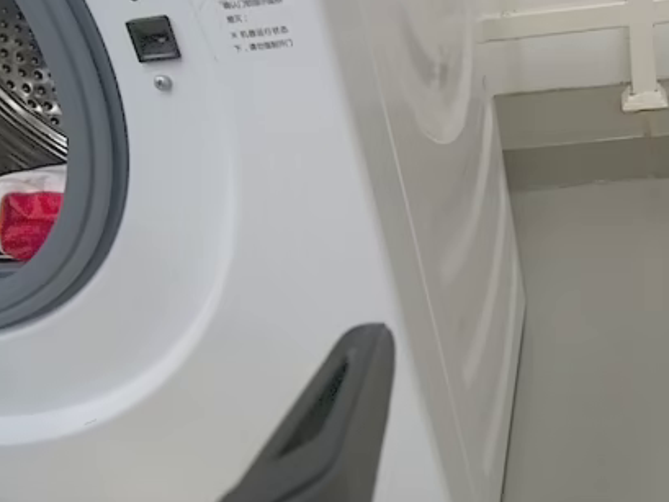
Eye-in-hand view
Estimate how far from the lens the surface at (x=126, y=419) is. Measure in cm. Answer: 56 cm, roughly.
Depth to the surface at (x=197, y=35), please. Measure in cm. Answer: It's roughly 43 cm from the lens.
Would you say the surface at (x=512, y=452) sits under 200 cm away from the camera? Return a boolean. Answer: true
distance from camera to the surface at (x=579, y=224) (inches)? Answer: About 44 in from the camera.
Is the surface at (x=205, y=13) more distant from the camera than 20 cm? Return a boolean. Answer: true
